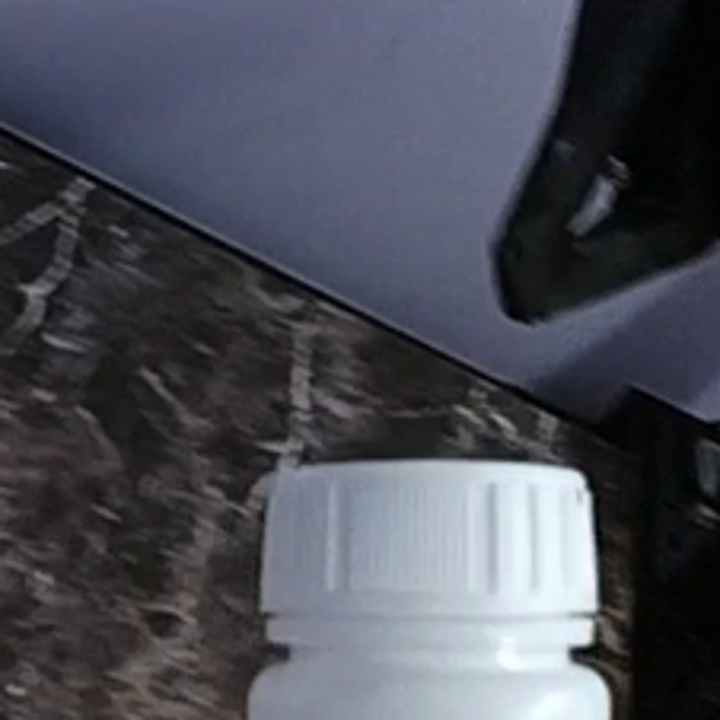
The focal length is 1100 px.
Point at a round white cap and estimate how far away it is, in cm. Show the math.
Pixel: (425, 536)
Edge pixels: (266, 540), (594, 540)
Size in pixels = 594 - 266 = 328 px
Physical size ≈ 2.8 cm
Distance from the camera = focal length * physical size / size in pixels = 1100 * 2.8 / 328 = 9.4 cm
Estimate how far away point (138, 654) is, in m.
0.44
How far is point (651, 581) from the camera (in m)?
0.62
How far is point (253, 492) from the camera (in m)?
0.55
